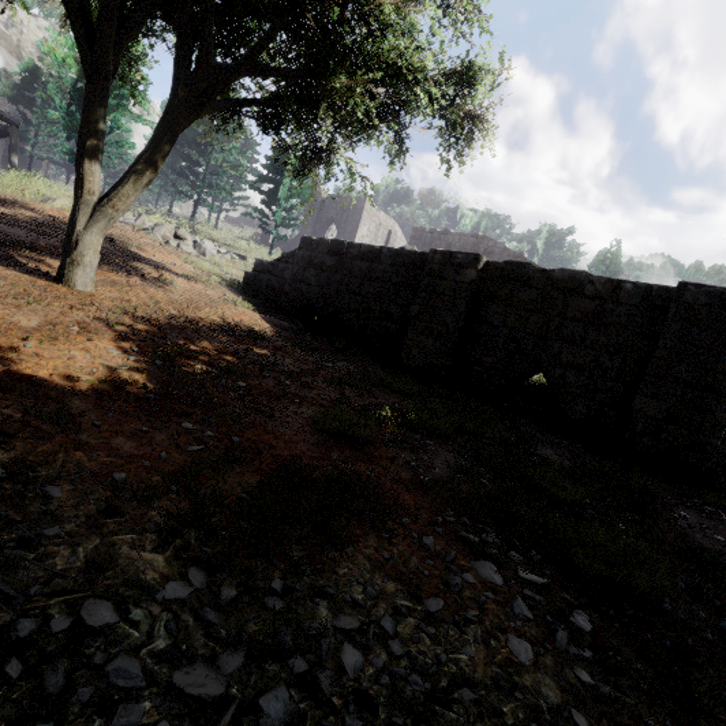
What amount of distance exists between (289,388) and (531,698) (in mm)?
4927

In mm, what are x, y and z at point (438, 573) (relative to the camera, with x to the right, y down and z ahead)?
(586, 1636, 3301)

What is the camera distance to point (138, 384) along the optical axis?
4.94 m

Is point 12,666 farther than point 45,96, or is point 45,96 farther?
point 45,96

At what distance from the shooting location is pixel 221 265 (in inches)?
698

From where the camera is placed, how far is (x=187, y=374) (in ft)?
18.6

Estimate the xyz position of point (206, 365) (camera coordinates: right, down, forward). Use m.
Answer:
(-2.27, 0.04, 6.37)

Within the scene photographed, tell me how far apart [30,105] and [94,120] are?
37171 millimetres

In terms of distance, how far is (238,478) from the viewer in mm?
3834

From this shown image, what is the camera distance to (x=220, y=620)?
235 cm

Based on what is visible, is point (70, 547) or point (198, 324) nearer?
point (70, 547)

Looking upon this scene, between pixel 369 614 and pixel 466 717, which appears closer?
pixel 466 717

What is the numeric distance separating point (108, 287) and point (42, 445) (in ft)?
18.4

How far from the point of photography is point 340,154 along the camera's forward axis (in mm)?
8655

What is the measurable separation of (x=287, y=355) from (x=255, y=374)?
5.93 ft

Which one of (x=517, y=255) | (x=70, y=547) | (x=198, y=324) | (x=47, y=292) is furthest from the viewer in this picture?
(x=517, y=255)

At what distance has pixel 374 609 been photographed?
2.77m

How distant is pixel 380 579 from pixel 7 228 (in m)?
11.0

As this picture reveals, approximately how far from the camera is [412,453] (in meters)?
5.53

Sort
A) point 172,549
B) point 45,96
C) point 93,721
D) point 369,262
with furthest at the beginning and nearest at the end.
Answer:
point 45,96, point 369,262, point 172,549, point 93,721

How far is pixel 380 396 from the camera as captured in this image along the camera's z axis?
7.67 metres

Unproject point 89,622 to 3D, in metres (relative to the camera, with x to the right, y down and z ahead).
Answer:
(-1.36, 1.29, 2.13)

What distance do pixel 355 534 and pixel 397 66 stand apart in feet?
27.2
